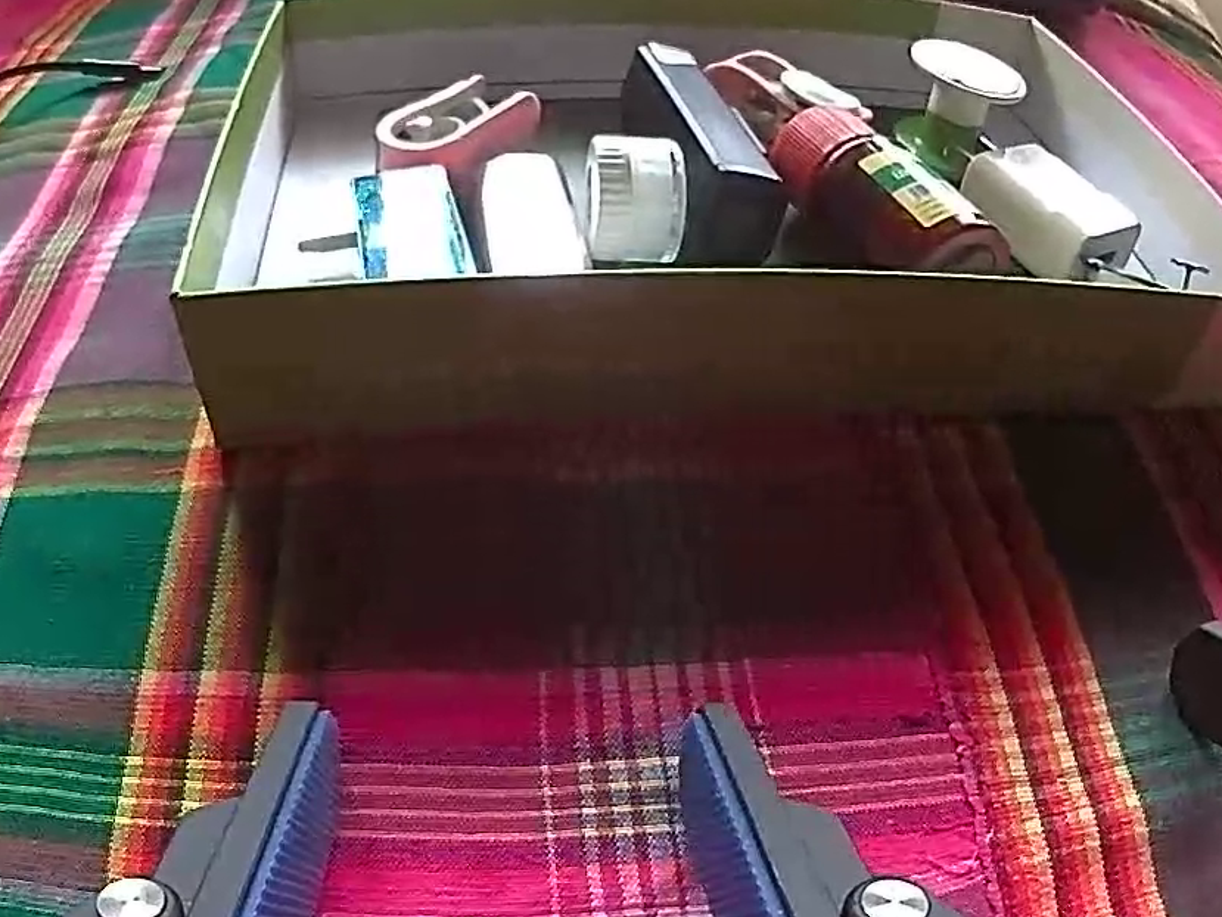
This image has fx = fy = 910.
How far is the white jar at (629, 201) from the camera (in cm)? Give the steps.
Physical span ≈ 2.1 cm
Edge pixels: (585, 201), (686, 201)
Span in pixels = 686 − 585 = 101 px
Distance = focal length × physical span / span in pixels = 910 × 2.1 / 101 = 18.9 cm
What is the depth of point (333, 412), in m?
0.158
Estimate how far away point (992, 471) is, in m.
0.161
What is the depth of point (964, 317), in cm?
14.7
